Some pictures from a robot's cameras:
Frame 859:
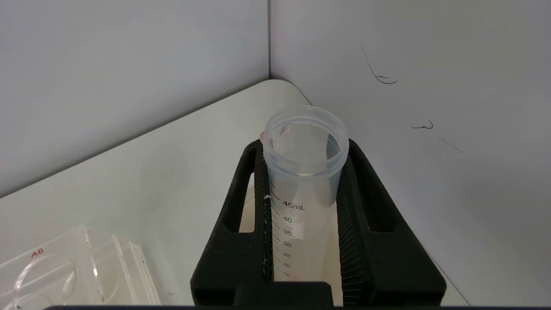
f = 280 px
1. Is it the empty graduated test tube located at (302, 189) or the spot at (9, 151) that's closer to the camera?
the empty graduated test tube located at (302, 189)
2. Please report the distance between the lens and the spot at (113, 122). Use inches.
~10.0 inches
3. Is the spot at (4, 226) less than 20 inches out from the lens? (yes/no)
yes
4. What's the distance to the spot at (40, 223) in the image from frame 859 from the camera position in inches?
~9.1 inches
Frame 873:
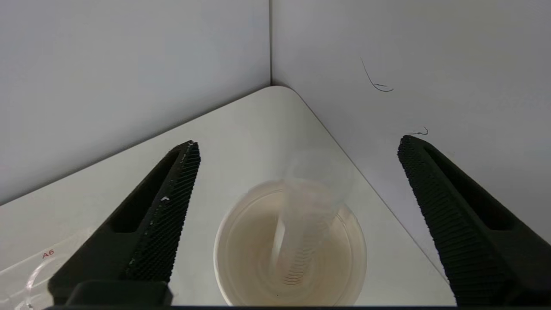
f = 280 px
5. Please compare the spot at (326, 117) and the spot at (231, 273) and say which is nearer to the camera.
the spot at (231, 273)
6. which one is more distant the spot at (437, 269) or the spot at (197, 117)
the spot at (197, 117)
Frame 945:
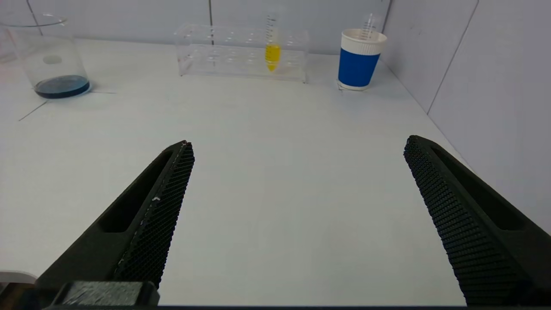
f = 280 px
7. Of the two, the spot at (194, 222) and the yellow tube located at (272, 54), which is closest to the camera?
the spot at (194, 222)
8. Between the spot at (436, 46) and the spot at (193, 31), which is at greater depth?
the spot at (193, 31)
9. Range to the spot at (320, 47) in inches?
~26.4 inches
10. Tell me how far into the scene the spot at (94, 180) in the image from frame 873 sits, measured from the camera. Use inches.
~10.2 inches
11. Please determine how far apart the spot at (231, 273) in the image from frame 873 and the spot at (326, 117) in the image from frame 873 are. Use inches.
~6.6 inches
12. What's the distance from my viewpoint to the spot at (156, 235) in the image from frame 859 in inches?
~9.0 inches
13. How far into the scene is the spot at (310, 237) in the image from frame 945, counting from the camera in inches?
~10.1 inches
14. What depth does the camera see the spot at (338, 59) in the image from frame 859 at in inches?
~7.9 inches
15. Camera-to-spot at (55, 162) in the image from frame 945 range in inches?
~12.3 inches
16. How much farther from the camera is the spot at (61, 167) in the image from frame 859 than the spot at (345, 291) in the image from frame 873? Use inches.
4.9 inches
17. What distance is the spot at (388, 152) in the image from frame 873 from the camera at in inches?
~8.0 inches
